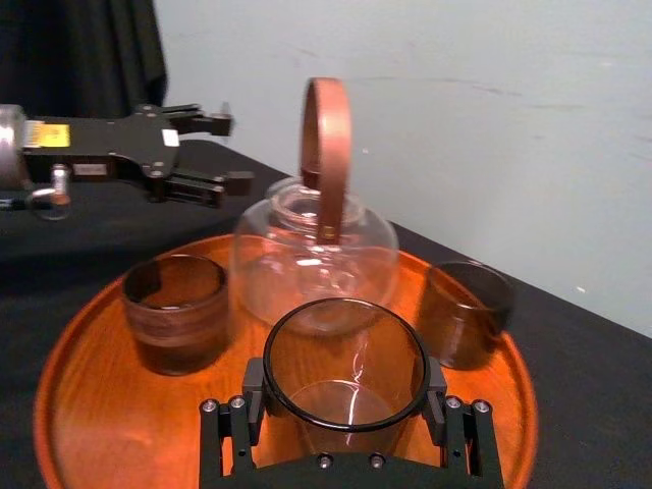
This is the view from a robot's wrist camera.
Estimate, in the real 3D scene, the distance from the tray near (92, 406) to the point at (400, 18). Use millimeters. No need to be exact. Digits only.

472

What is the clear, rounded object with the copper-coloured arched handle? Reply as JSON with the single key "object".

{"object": "glass teapot"}

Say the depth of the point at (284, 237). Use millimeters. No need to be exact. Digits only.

300

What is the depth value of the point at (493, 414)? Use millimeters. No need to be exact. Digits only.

263

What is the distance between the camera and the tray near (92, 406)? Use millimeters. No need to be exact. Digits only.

249

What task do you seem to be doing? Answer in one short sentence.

I seem to be handling cups from a tea set on a tray, alongside another robot arm.

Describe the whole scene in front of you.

Your gripper is holding a see-through cup over a round orange-brown tray on a black-covered table. A clear glass pot with a copper-coloured handle and two more dark, see-through cups are on the tray. Another robot gripper reaches in from the left, and a pale wall is behind the table.

